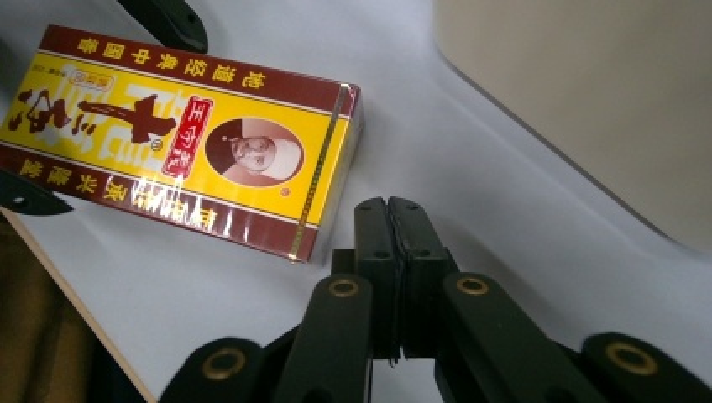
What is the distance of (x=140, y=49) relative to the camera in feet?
0.414

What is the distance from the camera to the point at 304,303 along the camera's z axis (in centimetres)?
13.0

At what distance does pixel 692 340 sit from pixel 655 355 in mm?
92

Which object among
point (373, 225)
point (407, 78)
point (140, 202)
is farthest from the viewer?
point (407, 78)

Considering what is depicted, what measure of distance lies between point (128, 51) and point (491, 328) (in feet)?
0.466

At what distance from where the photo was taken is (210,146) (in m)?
0.117

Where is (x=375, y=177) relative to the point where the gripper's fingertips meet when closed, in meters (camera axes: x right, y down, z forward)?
(-0.001, -0.016, 0.024)

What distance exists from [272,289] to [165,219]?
44 mm

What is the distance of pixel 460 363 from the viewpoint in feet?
0.209

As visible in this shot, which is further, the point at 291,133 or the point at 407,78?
the point at 407,78

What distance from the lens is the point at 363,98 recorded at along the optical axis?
0.470 feet

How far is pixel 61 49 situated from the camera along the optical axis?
0.129 metres

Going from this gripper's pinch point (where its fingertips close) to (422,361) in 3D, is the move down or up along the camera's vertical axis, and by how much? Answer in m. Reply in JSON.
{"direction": "down", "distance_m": 0.047}

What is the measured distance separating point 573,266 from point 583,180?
3.1 centimetres

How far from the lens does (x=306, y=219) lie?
11.0 cm

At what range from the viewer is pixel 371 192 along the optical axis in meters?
0.136

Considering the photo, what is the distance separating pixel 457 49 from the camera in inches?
4.78

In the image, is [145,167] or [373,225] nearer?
[373,225]

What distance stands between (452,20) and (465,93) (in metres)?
0.034

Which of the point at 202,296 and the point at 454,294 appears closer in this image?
the point at 454,294

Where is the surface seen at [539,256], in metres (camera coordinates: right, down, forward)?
(0.064, 0.019, 0.126)

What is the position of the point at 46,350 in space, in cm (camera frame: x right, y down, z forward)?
(-15.6, 7.5, 18.3)

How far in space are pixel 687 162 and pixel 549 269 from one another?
0.053m

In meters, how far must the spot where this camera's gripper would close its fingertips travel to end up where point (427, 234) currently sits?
0.031

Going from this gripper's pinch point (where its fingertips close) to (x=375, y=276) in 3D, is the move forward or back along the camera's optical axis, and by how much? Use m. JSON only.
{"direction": "back", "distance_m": 0.039}

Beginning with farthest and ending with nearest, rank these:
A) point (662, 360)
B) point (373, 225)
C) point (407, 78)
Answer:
point (407, 78), point (373, 225), point (662, 360)

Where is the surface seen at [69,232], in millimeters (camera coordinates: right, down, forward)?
(-113, 12, 143)
